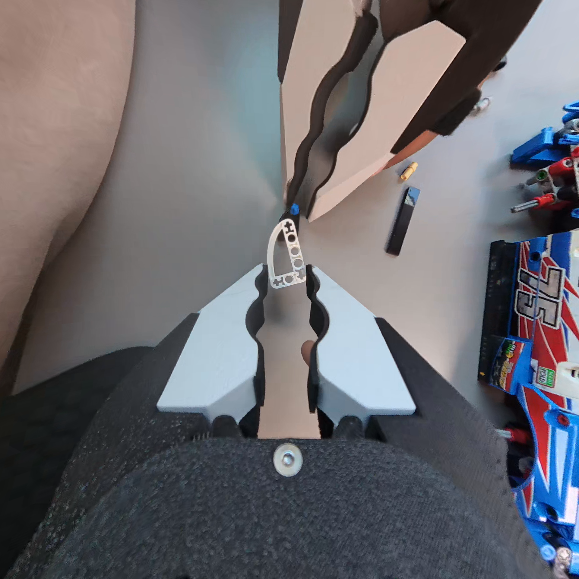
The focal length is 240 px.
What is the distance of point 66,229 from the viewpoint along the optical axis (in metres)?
0.16

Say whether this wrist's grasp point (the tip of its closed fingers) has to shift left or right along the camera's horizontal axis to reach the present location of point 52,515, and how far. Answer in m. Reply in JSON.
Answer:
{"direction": "left", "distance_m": 0.044}

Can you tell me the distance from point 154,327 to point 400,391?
0.16m

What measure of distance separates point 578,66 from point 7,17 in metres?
0.34

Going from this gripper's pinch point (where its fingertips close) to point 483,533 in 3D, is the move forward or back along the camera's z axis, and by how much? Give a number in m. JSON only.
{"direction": "back", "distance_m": 0.112}

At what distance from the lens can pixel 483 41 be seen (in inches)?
3.28

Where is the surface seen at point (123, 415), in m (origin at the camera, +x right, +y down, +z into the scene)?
(-0.041, 0.032, 0.061)

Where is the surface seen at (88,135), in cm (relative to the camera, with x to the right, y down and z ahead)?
(-12.4, -9.5, 14.9)

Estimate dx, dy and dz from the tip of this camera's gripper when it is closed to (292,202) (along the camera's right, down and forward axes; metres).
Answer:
(0.002, -0.044, 0.011)

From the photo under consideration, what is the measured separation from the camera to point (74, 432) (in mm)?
152

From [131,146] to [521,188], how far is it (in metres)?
0.28

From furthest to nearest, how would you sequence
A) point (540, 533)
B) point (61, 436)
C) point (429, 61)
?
point (61, 436) → point (540, 533) → point (429, 61)

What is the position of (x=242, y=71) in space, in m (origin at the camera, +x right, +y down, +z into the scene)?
(-0.033, -0.155, 0.172)

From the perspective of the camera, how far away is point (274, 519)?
0.137 ft

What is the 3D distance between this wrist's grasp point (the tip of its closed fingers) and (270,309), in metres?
0.04

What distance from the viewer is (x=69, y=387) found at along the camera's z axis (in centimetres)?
15.3

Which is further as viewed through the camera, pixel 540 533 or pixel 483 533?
pixel 540 533

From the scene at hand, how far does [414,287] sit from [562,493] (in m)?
0.12

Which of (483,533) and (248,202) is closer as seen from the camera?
(483,533)

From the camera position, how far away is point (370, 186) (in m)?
0.17

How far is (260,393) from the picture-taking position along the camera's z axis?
77 mm

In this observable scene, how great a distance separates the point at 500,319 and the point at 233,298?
0.18m

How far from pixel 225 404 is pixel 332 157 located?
6.70 inches

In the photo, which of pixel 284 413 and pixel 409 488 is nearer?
pixel 409 488

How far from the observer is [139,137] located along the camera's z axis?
173mm

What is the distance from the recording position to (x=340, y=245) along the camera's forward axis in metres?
0.17

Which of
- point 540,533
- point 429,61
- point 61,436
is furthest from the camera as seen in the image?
point 61,436
